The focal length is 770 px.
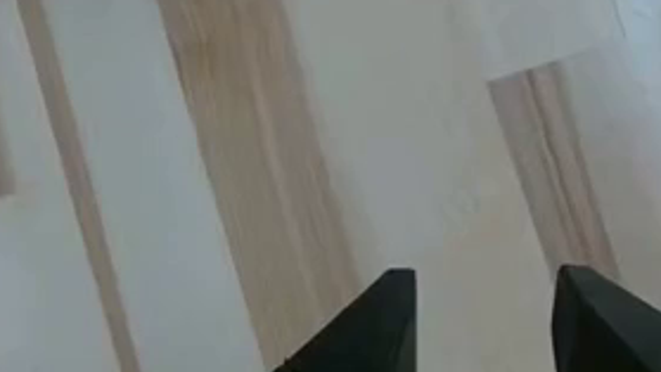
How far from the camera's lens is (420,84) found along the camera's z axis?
8.95 inches

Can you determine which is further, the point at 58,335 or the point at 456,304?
the point at 58,335

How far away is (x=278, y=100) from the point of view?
236 millimetres

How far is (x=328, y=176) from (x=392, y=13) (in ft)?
0.174

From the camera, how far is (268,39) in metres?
0.237

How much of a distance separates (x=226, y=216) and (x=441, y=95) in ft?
0.245

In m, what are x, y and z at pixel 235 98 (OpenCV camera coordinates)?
(-0.028, -0.027, 0.238)

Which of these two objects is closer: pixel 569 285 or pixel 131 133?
pixel 569 285

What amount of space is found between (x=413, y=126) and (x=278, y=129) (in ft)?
0.135

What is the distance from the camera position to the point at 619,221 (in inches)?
8.44

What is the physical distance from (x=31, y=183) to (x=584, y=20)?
0.580ft

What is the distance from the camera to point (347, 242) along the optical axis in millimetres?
230

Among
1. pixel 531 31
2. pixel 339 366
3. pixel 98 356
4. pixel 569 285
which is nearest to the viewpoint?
pixel 339 366

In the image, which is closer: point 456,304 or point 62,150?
point 456,304

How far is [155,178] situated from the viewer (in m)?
0.242

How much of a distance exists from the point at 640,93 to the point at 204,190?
0.438ft

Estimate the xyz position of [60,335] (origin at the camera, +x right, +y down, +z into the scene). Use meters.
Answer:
(-0.082, 0.046, 0.245)

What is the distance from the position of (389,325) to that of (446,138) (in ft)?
0.482

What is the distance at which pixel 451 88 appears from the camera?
226 mm

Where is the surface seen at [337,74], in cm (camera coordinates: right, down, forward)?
(0.3, -3.4, 23.2)

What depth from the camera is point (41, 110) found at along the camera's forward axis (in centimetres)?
25.0

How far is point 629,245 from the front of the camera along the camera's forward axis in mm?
214

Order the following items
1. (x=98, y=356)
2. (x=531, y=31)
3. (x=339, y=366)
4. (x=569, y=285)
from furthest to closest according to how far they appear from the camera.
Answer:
1. (x=98, y=356)
2. (x=531, y=31)
3. (x=569, y=285)
4. (x=339, y=366)
